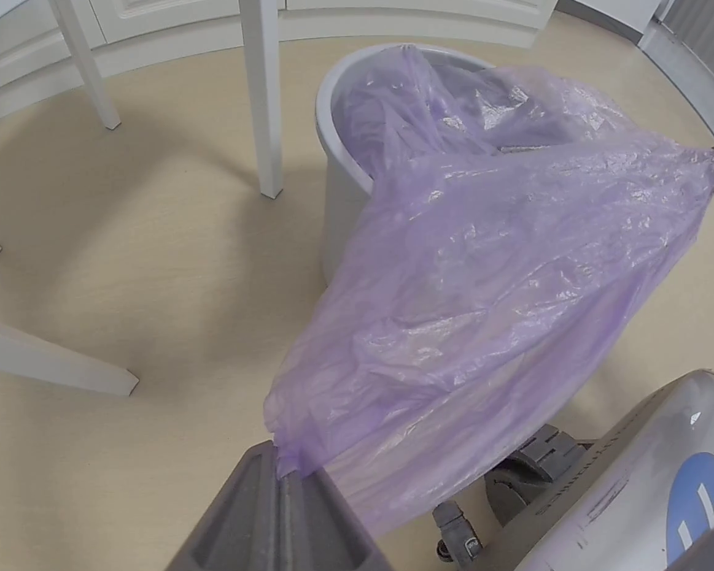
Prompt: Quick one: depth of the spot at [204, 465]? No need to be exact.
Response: Approximately 295 mm

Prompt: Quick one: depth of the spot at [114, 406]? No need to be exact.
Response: Approximately 291 mm

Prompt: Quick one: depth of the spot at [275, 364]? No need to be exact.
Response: Approximately 358 mm

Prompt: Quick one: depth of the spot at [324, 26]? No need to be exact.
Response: Approximately 628 mm

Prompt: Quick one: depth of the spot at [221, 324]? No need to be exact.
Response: Approximately 360 mm

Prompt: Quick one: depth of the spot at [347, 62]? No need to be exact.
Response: Approximately 228 mm

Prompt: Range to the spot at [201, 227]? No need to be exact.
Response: Approximately 404 mm

